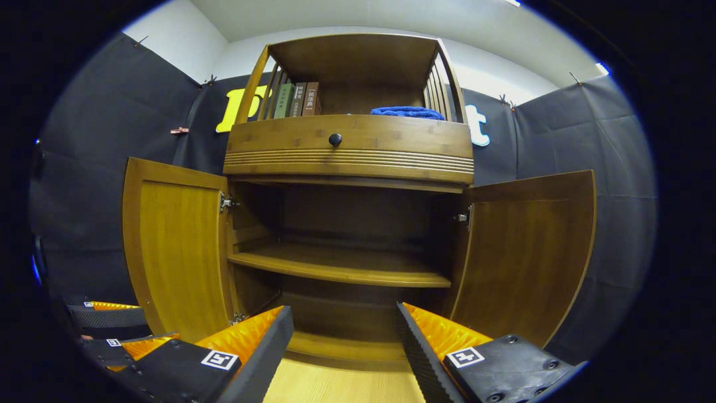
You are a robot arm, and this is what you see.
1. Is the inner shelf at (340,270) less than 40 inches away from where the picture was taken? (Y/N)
Y.
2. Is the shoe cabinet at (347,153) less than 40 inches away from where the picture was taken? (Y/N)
Y.
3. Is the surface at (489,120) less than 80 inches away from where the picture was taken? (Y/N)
Y.
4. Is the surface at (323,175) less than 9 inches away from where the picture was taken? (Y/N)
N.
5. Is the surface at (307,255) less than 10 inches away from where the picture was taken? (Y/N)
N.
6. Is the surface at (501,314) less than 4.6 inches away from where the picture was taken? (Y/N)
N.
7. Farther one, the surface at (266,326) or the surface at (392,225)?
The surface at (392,225).
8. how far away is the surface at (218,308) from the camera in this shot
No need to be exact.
14 inches.
